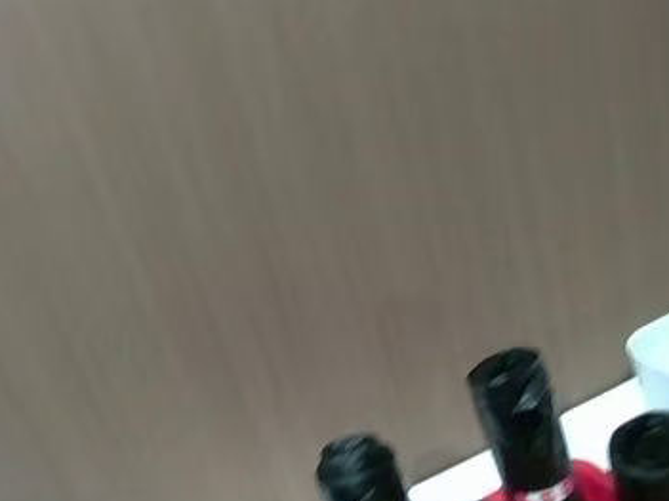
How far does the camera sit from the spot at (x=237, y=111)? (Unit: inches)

19.3 in

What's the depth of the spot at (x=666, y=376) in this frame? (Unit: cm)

44.0 cm

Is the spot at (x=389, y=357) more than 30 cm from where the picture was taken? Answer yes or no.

yes

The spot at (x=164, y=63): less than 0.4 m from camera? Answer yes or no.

no

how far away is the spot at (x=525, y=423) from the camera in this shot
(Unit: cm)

37.7 cm

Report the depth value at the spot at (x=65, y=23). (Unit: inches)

17.7 in

